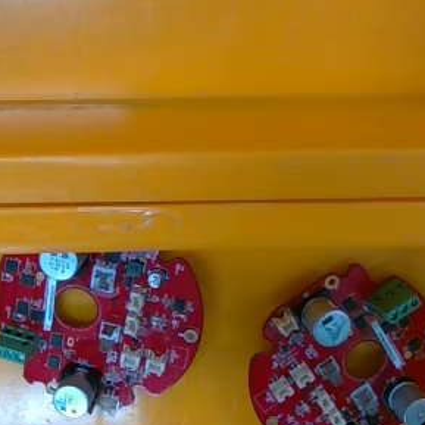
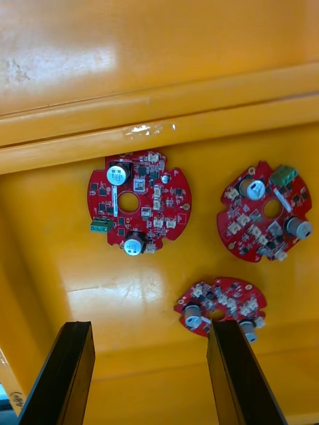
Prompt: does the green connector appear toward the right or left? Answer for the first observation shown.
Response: Right.

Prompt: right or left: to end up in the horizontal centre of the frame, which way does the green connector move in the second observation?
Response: Left.

